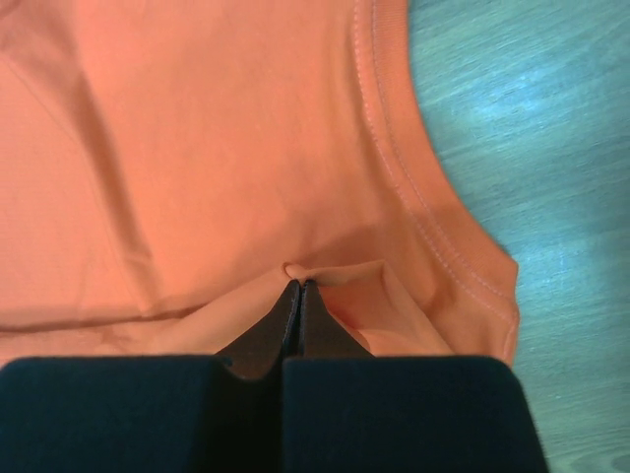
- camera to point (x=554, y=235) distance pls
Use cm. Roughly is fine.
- 20 centimeters
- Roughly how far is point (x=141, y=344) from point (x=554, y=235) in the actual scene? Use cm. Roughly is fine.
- 28 centimeters
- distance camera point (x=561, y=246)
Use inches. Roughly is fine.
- 8 inches
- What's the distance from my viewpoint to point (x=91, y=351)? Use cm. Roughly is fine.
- 30 centimeters
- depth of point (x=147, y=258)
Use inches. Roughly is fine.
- 11 inches
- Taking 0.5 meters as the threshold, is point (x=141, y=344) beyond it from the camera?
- no
